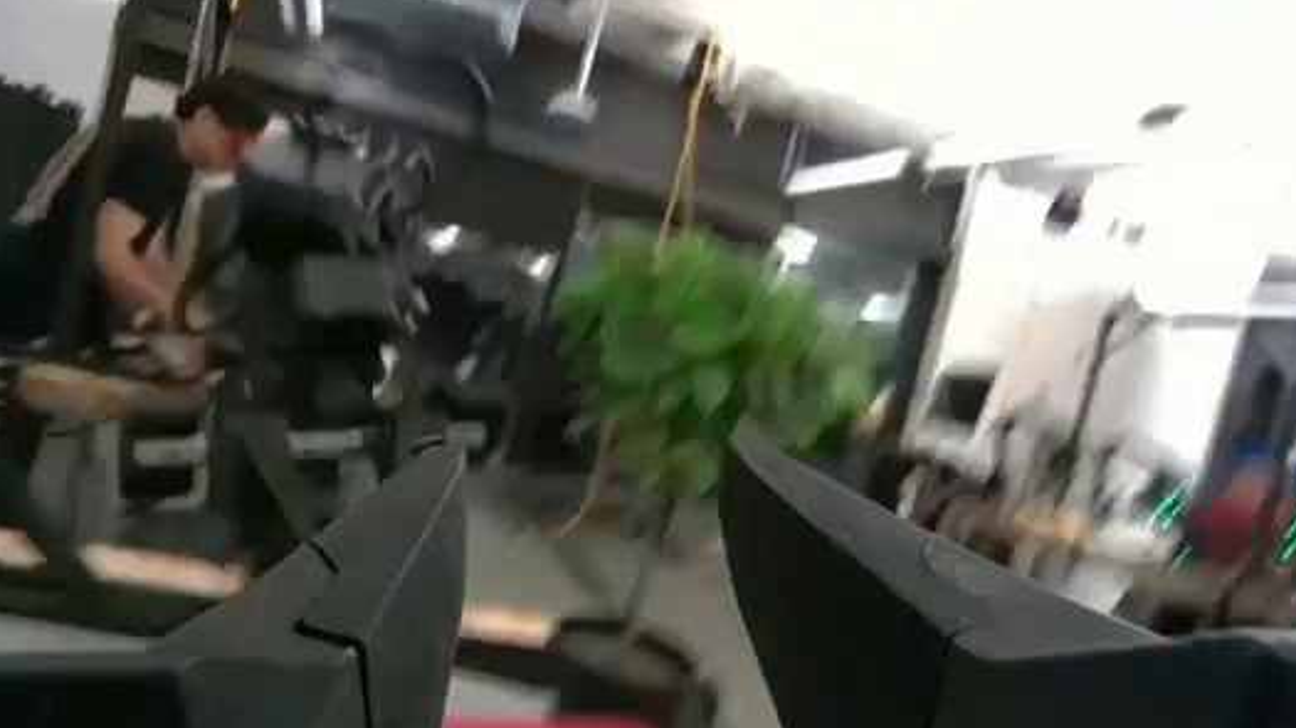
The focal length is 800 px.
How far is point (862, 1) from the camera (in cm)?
335.5
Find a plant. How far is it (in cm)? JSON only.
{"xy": [702, 376], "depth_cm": 50.6}
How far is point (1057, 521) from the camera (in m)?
3.112
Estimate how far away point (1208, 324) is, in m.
3.490
